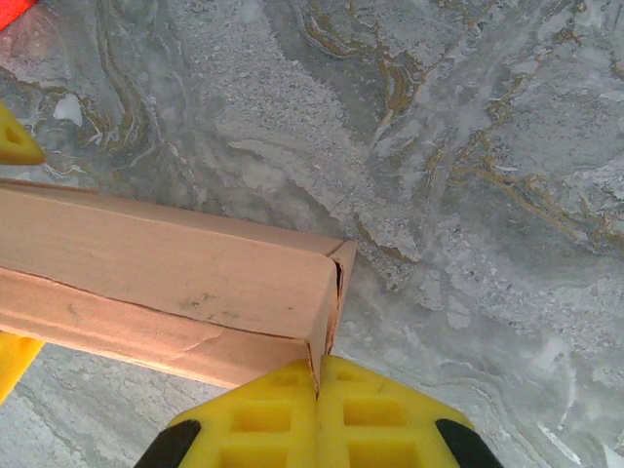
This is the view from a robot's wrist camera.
the box at 176,283 left/right of gripper: left
approach-axis distance from the jaw tips to the box at 176,283: 12 mm
